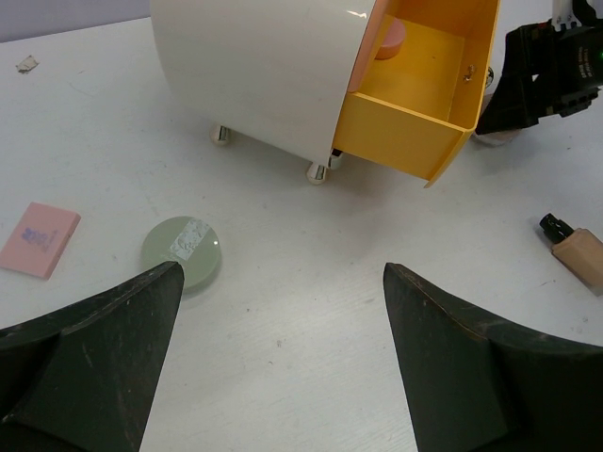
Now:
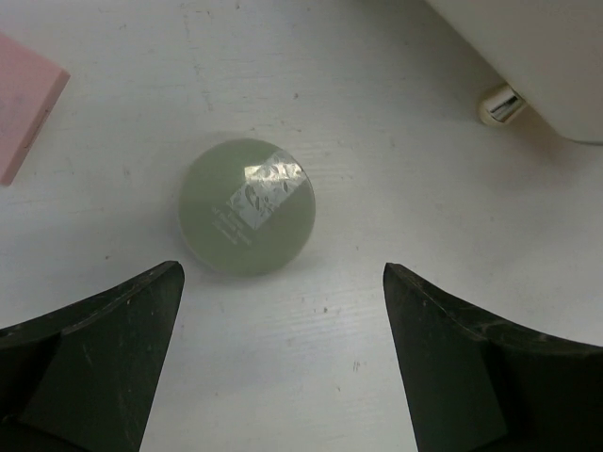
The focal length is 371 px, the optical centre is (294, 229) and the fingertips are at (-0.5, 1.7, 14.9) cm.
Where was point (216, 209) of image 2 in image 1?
[163, 254]
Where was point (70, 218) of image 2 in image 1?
[83, 290]
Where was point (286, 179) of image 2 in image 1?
[199, 230]
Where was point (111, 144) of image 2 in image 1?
[104, 245]
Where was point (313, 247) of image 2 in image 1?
[229, 272]
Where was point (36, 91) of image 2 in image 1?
[63, 226]
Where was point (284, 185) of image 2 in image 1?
[198, 234]
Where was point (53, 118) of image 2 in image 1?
[72, 239]
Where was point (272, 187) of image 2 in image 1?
[192, 237]
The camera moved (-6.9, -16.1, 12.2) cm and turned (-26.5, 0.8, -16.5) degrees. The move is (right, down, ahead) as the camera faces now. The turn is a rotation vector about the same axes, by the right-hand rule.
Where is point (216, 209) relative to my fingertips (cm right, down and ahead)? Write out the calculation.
Match in image 1: (163, 254)
Lens distortion: small
Without the rotation = (163, 254) rotated by (26.5, -0.8, 16.5) degrees = (168, 31)
Shift in y = 31 - 209 = -178 px
Pixels from centre = 31 - 229 = -198 px
Depth = (focal length * move down - pixels from centre * move ahead) / shift = (371 * (-16.1) - (-198) * 12.2) / (-178) = (-5973.1 - (-2415.6)) / (-178) = -3557.5 / (-178) = 20.0 cm
Right of the camera = (x - centre x) * depth / focal length = (216 - 294) * 20.0 / 371 = -4.2 cm
Down from the camera = (y - centre y) * depth / focal length = (209 - 229) * 20.0 / 371 = -1.1 cm
From the fingertips = (right, down, depth) - fingertips = (-4.2, -1.1, 20.0) - (-0.5, 1.7, 14.9) = (-3.7, -2.8, 5.1) cm
Between the fingers? no
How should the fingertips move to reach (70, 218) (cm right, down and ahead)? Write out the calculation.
Match in image 1: (83, 290)
Lens distortion: small
Without the rotation = (83, 290) rotated by (26.5, -0.8, 16.5) degrees = (77, 46)
Shift in y = 46 - 218 = -172 px
Pixels from centre = 46 - 229 = -183 px
Depth = (focal length * move down - pixels from centre * move ahead) / shift = (371 * (-16.1) - (-183) * 12.2) / (-172) = (-5973.1 - (-2232.6)) / (-172) = -3740.5 / (-172) = 21.7 cm
Right of the camera ≈ -13.3 cm
Down from the camera ≈ -0.6 cm
From the fingertips = (right, down, depth) - fingertips = (-13.3, -0.6, 21.7) - (-0.5, 1.7, 14.9) = (-12.8, -2.3, 6.8) cm
Between the fingers? no
